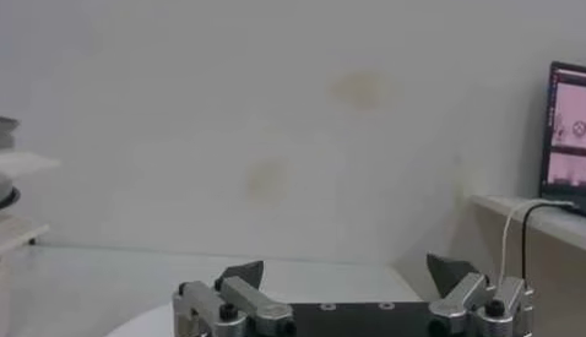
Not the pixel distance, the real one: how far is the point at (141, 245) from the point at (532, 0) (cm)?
83.3 cm.
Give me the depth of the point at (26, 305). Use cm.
50.2 cm.
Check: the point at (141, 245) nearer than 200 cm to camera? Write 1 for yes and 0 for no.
1
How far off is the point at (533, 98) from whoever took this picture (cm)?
74.4 cm.
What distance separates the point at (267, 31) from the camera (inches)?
26.9 in.
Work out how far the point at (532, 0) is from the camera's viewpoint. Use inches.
28.3 in.
